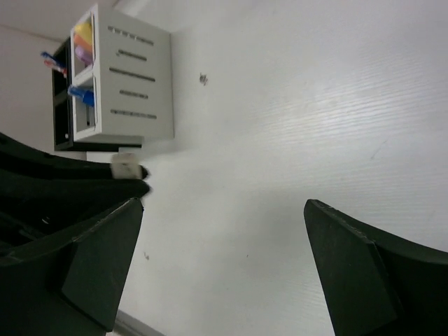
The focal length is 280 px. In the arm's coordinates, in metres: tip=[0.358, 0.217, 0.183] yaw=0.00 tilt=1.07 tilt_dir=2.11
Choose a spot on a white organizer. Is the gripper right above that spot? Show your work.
White organizer: at (133, 84)
Spot straight below the gripper: (346, 186)
Offset right in the image ≈ -0.289 m
Offset up in the image ≈ 0.150 m
Image right, in the arm's axes = (cos(yaw), sin(yaw)) = (cos(0.00), sin(0.00)) = (1.000, 0.000)
Image up, in the arm's axes = (-sin(yaw), cos(yaw)) = (0.000, 1.000)
Move = offset right × image right + offset up × image up = -0.289 × (1.000, 0.000) + 0.150 × (0.000, 1.000) = (-0.289, 0.150) m
New position = tip + move = (0.358, 0.217) + (-0.289, 0.150) = (0.069, 0.367) m
Length of the move = √((-0.289)² + 0.150²) = 0.326 m
Lined up (within 0.02 m)? 0.326 ≥ 0.02, so no
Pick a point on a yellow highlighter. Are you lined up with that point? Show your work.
Yellow highlighter: at (85, 31)
Spot straight below the gripper: (346, 186)
Offset right in the image ≈ -0.325 m
Offset up in the image ≈ 0.224 m
Image right, in the arm's axes = (cos(yaw), sin(yaw)) = (cos(0.00), sin(0.00)) = (1.000, 0.000)
Image up, in the arm's axes = (-sin(yaw), cos(yaw)) = (0.000, 1.000)
Move = offset right × image right + offset up × image up = -0.325 × (1.000, 0.000) + 0.224 × (0.000, 1.000) = (-0.325, 0.224) m
New position = tip + move = (0.358, 0.217) + (-0.325, 0.224) = (0.033, 0.441) m
Length of the move = √((-0.325)² + 0.224²) = 0.395 m
Lined up (within 0.02 m)? 0.395 ≥ 0.02, so no
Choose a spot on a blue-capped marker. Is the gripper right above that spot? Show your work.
Blue-capped marker: at (80, 94)
Spot straight below the gripper: (346, 186)
Offset right in the image ≈ -0.358 m
Offset up in the image ≈ 0.137 m
Image right, in the arm's axes = (cos(yaw), sin(yaw)) = (cos(0.00), sin(0.00)) = (1.000, 0.000)
Image up, in the arm's axes = (-sin(yaw), cos(yaw)) = (0.000, 1.000)
Move = offset right × image right + offset up × image up = -0.358 × (1.000, 0.000) + 0.137 × (0.000, 1.000) = (-0.358, 0.137) m
New position = tip + move = (0.358, 0.217) + (-0.358, 0.137) = (0.000, 0.354) m
Length of the move = √((-0.358)² + 0.137²) = 0.383 m
Lined up (within 0.02 m)? 0.383 ≥ 0.02, so no
